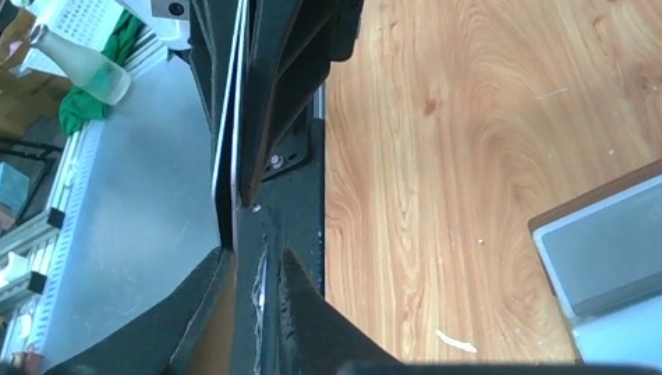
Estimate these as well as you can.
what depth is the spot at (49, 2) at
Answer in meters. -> Approximately 1.365 meters.
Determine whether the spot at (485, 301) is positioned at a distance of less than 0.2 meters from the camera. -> no
